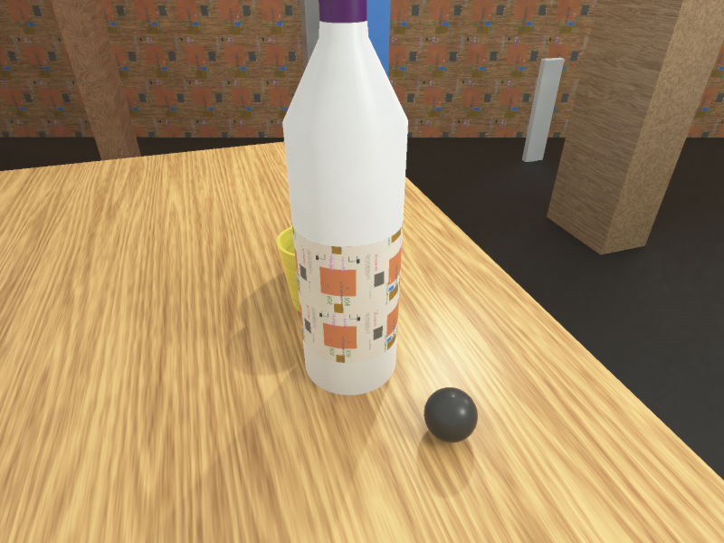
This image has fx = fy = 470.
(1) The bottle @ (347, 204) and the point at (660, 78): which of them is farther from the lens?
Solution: The point at (660, 78)
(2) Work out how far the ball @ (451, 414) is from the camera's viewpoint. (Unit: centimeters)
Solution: 36.1 centimetres
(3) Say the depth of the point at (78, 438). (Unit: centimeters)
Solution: 38.8 centimetres
